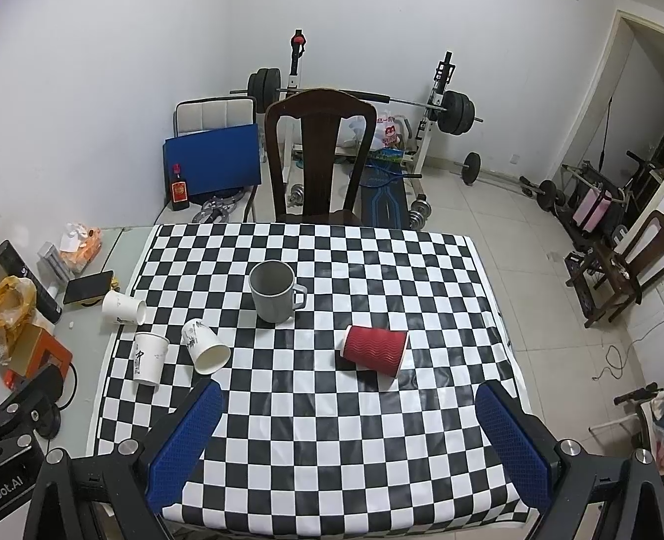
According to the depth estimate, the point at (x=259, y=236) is 0.87 meters from the camera.
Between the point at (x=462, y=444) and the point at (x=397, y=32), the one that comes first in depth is the point at (x=462, y=444).
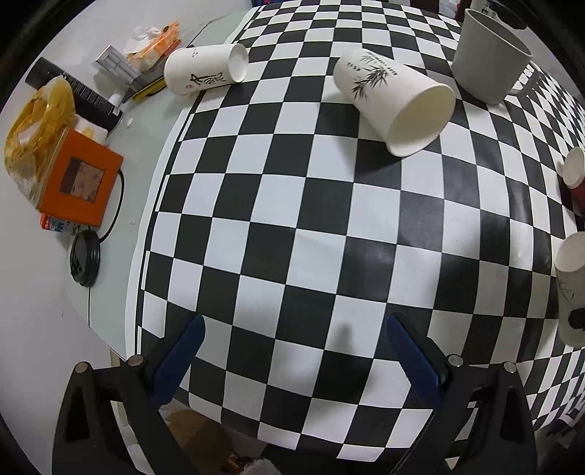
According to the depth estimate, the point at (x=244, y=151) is 0.23 meters from the camera.
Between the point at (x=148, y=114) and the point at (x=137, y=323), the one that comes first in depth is the point at (x=137, y=323).
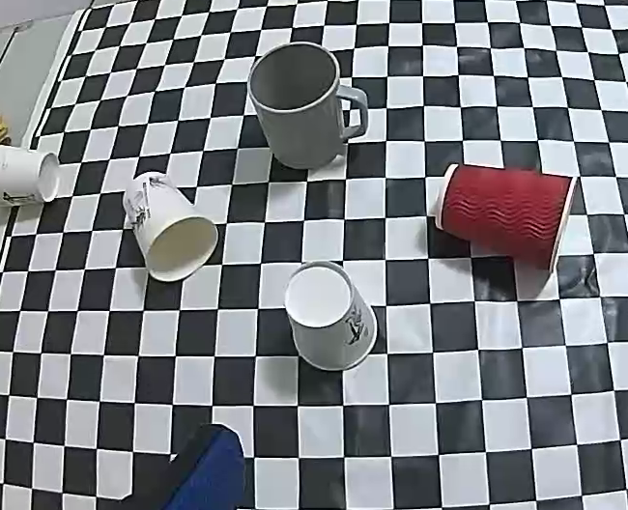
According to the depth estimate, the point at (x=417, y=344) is 0.57 meters from the camera.
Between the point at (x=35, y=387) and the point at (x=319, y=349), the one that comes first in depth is the point at (x=319, y=349).
